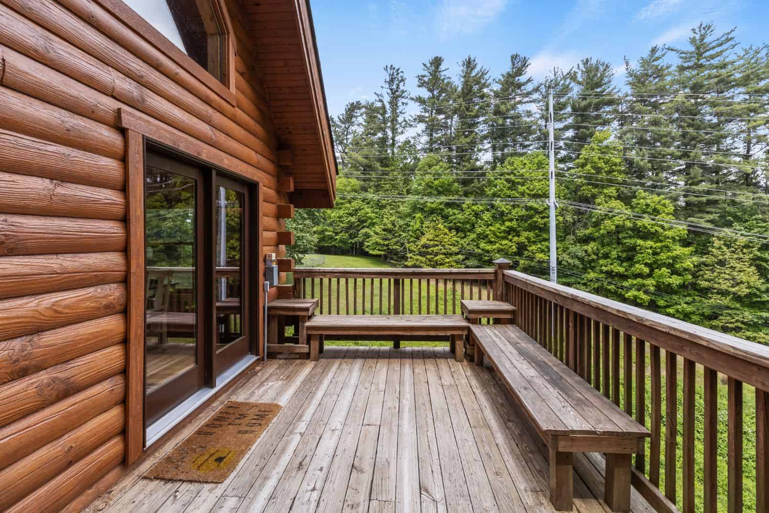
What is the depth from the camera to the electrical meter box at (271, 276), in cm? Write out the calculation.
Edges: (270, 265), (273, 287)
Physical size across the line of sight: about 23.8 cm
Size in pixels = sqrt((273 - 270)^2 + (287 - 265)^2) = 22 px
Focal length: about 380 px
Distance from the camera = focal length * physical size / size in pixels = 380 * 23.8 / 22 = 411.1 cm
